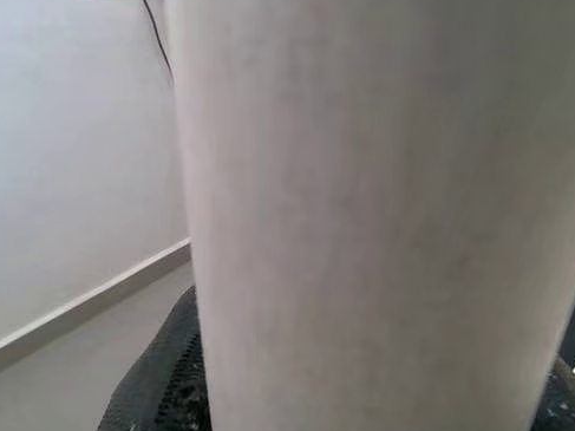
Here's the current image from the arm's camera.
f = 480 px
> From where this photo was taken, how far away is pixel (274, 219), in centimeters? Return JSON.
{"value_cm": 5.0}
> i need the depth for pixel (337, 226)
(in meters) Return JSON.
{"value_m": 0.048}
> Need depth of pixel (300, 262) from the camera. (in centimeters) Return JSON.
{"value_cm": 5.1}
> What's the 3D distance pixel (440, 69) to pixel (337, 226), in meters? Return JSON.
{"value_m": 0.017}
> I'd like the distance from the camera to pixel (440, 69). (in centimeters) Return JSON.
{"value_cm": 4.2}
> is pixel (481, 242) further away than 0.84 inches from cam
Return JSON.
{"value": true}
